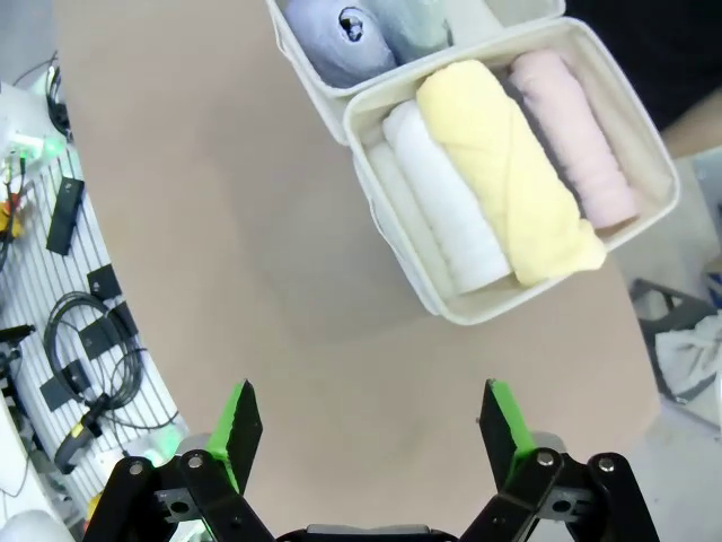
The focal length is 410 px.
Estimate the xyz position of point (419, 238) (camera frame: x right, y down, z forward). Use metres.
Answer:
(0.065, -0.047, 0.460)

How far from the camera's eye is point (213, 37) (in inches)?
18.78

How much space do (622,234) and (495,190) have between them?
0.420 feet

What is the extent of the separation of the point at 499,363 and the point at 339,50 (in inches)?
15.31

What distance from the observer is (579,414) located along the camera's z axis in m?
0.460

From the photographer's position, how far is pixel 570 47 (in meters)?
0.350

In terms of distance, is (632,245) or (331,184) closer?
(331,184)

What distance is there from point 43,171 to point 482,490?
978 millimetres

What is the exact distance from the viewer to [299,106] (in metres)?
0.471

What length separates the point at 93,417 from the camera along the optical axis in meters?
0.618

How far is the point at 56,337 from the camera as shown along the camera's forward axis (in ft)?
2.130

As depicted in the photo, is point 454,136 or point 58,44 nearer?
point 454,136

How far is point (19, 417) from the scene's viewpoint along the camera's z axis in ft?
2.139

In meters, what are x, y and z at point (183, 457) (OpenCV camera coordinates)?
(-0.047, 0.046, 0.093)

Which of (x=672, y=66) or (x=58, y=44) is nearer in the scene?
(x=672, y=66)

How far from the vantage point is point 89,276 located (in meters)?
0.635

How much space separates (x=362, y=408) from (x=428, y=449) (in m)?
0.099
